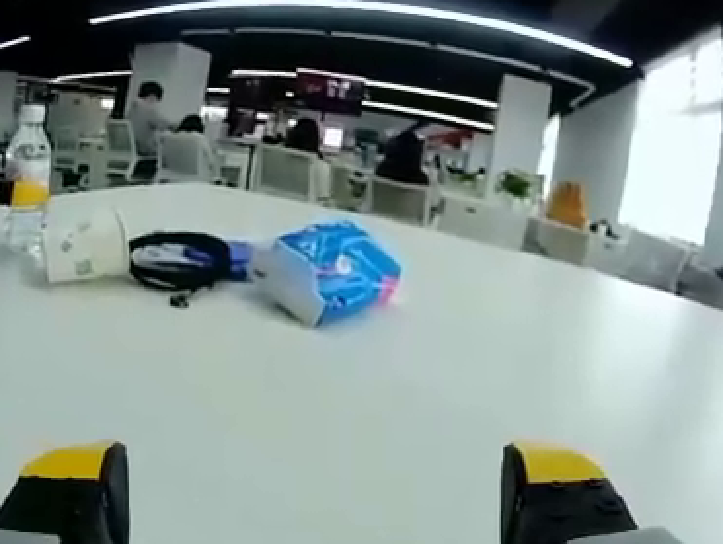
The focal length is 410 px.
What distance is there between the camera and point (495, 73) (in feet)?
16.87

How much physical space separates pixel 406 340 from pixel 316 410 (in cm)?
15.6

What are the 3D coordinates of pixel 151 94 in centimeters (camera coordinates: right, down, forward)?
(-223.1, -194.4, 374.9)

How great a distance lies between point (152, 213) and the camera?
73.2 centimetres

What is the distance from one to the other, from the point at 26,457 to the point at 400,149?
303.4cm

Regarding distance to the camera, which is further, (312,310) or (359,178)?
(359,178)

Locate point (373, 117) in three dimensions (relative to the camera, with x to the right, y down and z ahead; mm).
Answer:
(200, -2122, 5438)

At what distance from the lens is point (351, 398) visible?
0.28 metres

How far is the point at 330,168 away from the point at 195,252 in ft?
9.24

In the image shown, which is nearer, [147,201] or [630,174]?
[147,201]

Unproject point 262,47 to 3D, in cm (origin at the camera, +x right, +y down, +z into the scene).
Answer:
(-135.8, -326.4, 522.9)

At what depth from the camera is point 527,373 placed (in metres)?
0.37

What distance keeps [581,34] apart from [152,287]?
15.986ft

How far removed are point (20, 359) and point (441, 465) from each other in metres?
0.29

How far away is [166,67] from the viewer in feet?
15.63

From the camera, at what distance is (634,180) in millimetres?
3630

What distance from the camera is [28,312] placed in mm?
270

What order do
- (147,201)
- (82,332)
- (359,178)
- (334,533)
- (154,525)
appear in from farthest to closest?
(359,178), (147,201), (82,332), (334,533), (154,525)

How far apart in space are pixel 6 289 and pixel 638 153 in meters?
4.87

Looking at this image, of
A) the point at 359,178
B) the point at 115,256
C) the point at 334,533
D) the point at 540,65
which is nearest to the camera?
the point at 334,533

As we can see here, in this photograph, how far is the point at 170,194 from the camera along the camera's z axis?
0.98m

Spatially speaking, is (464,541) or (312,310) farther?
(312,310)

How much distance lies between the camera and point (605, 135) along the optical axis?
4.30m
